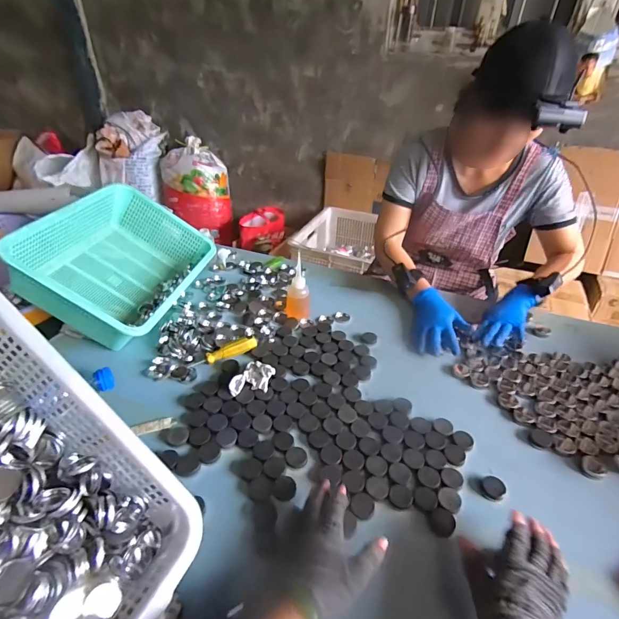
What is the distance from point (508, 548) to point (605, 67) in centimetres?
172.2

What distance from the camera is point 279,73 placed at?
1940 millimetres

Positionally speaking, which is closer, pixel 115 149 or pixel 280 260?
pixel 280 260

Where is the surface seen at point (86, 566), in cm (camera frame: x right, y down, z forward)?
(-24.2, 27.8, 42.1)

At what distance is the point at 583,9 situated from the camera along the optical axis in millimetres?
1509

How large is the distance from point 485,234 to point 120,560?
0.976m

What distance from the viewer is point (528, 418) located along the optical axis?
2.205 ft

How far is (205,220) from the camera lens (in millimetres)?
2247

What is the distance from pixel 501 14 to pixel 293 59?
0.922 meters

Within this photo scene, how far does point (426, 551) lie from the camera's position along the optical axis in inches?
19.77

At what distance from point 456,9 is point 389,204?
1368 mm

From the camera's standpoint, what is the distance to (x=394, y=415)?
66.5 centimetres

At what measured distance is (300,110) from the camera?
2.016m

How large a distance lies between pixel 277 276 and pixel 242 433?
50.3 centimetres

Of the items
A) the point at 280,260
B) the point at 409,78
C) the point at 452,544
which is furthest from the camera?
the point at 409,78

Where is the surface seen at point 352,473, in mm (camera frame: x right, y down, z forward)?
(63, 245, 576)

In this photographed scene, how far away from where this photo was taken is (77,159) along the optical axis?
2.079 metres

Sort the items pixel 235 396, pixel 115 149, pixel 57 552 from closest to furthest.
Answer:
1. pixel 57 552
2. pixel 235 396
3. pixel 115 149

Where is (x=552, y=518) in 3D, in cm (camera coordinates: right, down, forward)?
(34.4, 29.6, 54.7)

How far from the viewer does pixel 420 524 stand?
1.724 ft

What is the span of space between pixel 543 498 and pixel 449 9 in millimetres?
2026

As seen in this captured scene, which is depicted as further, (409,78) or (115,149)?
(115,149)

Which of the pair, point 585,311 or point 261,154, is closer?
point 585,311
